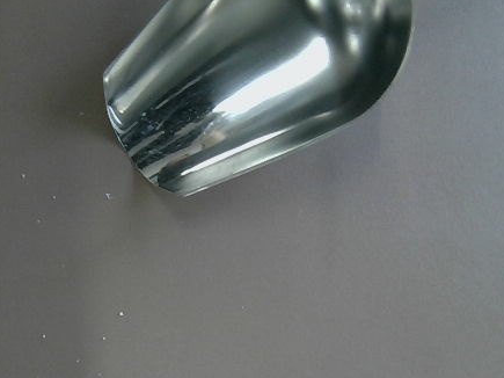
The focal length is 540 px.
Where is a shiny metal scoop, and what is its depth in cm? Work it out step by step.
Position in the image: (250, 82)
Endpoints: (103, 92), (384, 92)
Size in pixels = 384 − 103 = 281 px
Physical size ≈ 13.1 cm
Distance from the camera = focal length × physical size / size in pixels = 540 × 13.1 / 281 = 25.2 cm
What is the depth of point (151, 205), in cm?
28.1
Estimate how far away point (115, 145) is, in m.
0.276
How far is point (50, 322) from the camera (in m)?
0.286
